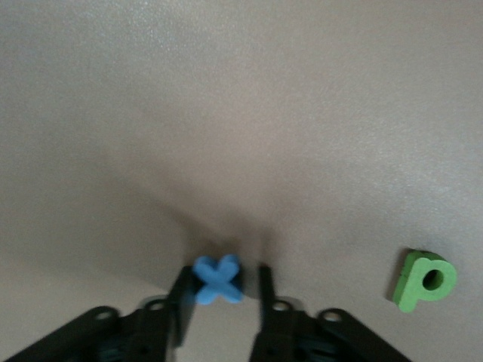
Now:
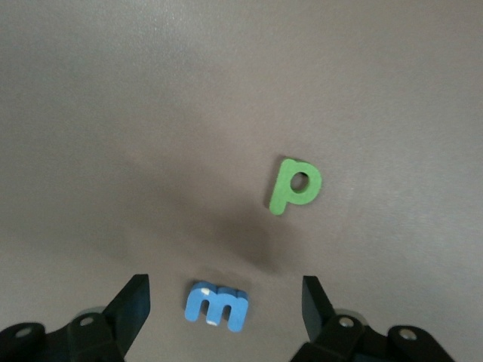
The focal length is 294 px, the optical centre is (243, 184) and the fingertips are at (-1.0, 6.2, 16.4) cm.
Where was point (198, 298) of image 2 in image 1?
out of view
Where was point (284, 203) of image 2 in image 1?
[415, 300]
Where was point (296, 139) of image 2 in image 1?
[424, 233]
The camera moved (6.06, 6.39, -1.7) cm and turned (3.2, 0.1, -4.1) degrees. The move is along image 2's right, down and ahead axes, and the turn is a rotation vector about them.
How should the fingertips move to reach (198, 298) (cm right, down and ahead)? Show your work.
In image 1: out of view, so can't triangulate
Depth ≈ 17.5 cm
Right of the camera = (x - centre x) × depth / focal length = (198 - 243) × 17.5 / 294 = -2.7 cm
Down from the camera = (y - centre y) × depth / focal length = (298 - 184) × 17.5 / 294 = 6.8 cm
From the fingertips = (right, down, depth) - fingertips = (-2.7, 6.8, 17.5) - (-1.0, 6.2, 16.4) = (-1.7, 0.6, 1.1) cm
Between the fingers? maybe
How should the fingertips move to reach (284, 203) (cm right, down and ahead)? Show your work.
In image 1: (415, 300)
Lens distortion: small
With the camera's turn undone = (415, 300) rotated by (-3.2, -0.1, 4.1) degrees = (409, 332)
Shift in y = 332 - 203 = 129 px
Pixels from centre = 332 - 184 = 148 px
Depth = (focal length × move down - pixels from centre × move ahead) / shift = (294 × 6.39 - 148 × (-1.7)) / 129 = (1878.66 - (-251.6)) / 129 = 2130.26 / 129 = 16.5 cm
Right of the camera = (x - centre x) × depth / focal length = (284 - 243) × 16.5 / 294 = 2.3 cm
Down from the camera = (y - centre y) × depth / focal length = (203 - 184) × 16.5 / 294 = 1.1 cm
From the fingertips = (right, down, depth) - fingertips = (2.3, 1.1, 16.5) - (-1.0, 6.2, 16.4) = (3.3, -5.1, 0.1) cm
Between the fingers? no
